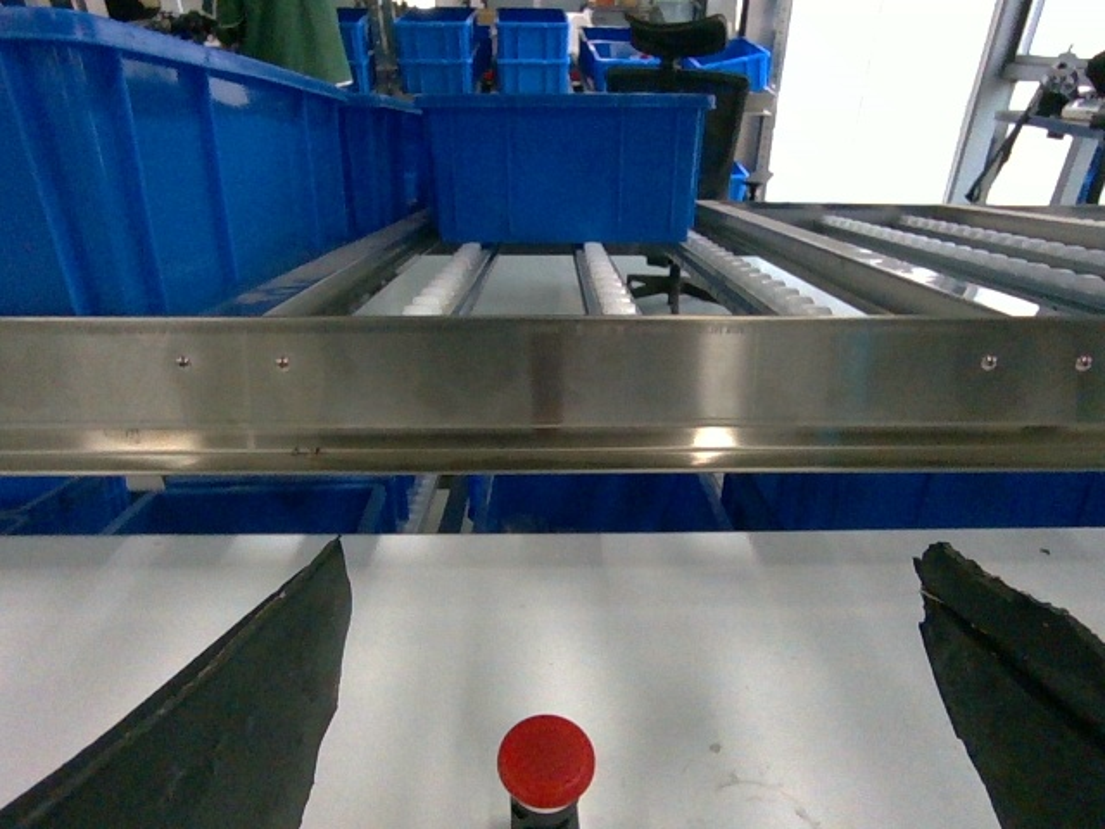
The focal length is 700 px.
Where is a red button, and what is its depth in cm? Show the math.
Pixel: (548, 760)
Edge pixels: (498, 772), (594, 772)
Span in pixels = 594 − 498 = 96 px
Actual span ≈ 3.7 cm
Depth = focal length × actual span ÷ span in pixels = 700 × 3.7 ÷ 96 = 27.0 cm
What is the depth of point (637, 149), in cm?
82.7
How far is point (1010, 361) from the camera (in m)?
0.40
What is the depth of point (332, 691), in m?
0.09
